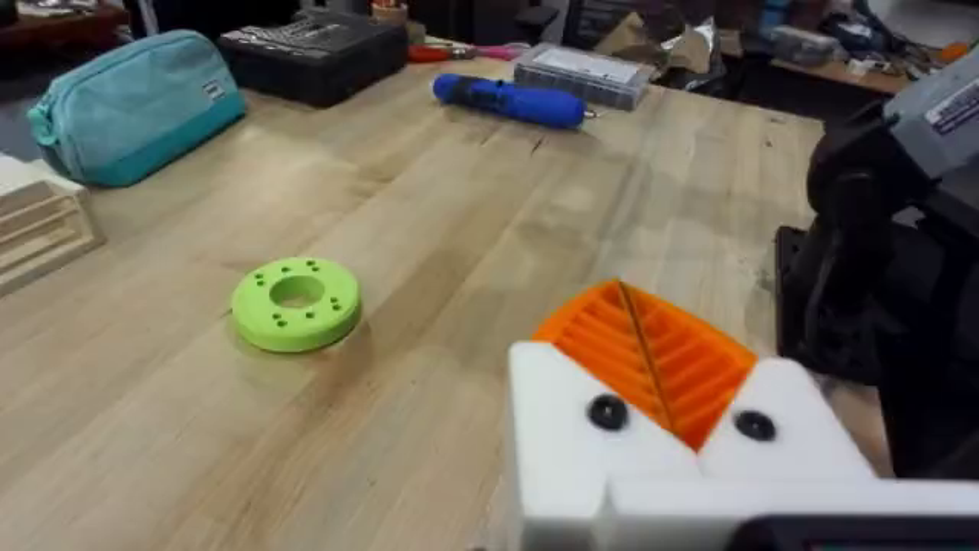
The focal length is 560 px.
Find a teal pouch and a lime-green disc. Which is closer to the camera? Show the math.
Teal pouch: at (127, 112), depth ~ 52.3 cm
Lime-green disc: at (297, 297), depth ~ 41.8 cm
Compare the depths: 41.8 < 52.3
Answer: lime-green disc
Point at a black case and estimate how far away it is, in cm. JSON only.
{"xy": [314, 68], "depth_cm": 67.8}
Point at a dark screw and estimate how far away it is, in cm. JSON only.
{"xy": [606, 407], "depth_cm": 11.3}
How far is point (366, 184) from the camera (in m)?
0.569
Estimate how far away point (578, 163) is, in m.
0.651
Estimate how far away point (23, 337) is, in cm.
36.9
